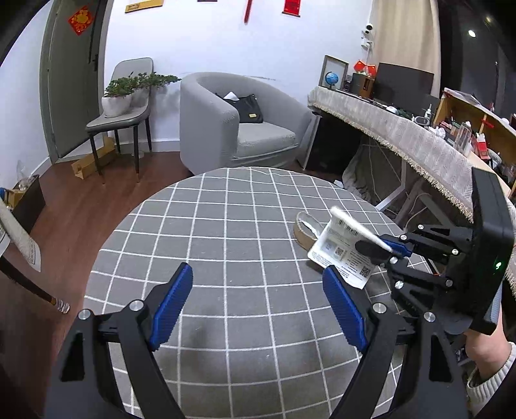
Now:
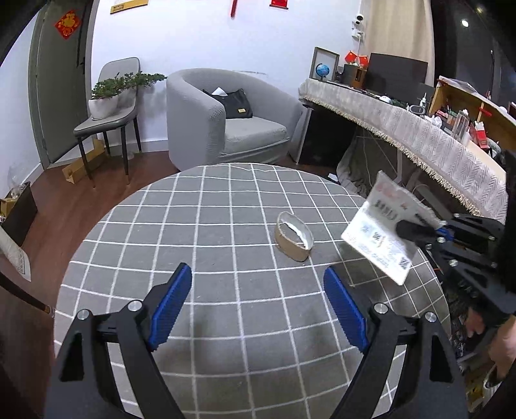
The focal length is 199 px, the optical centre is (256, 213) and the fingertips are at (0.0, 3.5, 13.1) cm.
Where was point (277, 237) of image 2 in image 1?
[296, 233]
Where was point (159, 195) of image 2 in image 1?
[187, 193]
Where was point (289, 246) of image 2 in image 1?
[306, 240]
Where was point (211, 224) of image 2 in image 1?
[237, 220]
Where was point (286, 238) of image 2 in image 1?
[304, 233]
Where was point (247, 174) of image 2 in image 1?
[266, 178]
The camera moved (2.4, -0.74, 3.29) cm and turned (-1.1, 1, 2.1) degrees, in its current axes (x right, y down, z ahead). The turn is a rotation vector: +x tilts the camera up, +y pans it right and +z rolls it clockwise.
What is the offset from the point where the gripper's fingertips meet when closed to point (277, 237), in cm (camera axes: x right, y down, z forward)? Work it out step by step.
In image 1: (296, 233)
Lens distortion: small
Corrected for the turn = (296, 233) rotated by (1.1, -1, -2.1) degrees = (293, 228)
Parallax in x = 293 - 277 = 16 px
Pixels from centre = 293 - 256 = 37 px
Depth = (focal length * move right - pixels from centre * move ahead) / parallax = (199 * 2.4 - 37 * 3.29) / 16 = (477.6 - 121.73) / 16 = 355.87 / 16 = 22.2 cm
Right of the camera = (x - centre x) * depth / focal length = (277 - 256) * 22.2 / 199 = 2.3 cm
Down from the camera = (y - centre y) * depth / focal length = (237 - 213) * 22.2 / 199 = 2.7 cm
From the fingertips = (right, down, depth) - fingertips = (2.3, 2.7, 22.2) - (0.0, 3.5, 13.1) = (2.3, -0.8, 9.1) cm
Would closing now pinch that exact spot? no
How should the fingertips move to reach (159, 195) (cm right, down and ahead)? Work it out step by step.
In image 1: (187, 193)
Lens distortion: too large to triangulate
Depth by eye ≈ 24.8 cm
Right of the camera ≈ -13.3 cm
Down from the camera ≈ -2.4 cm
From the fingertips = (right, down, depth) - fingertips = (-13.3, -2.4, 24.8) - (0.0, 3.5, 13.1) = (-13.3, -5.9, 11.7) cm
Would closing now pinch that exact spot? no
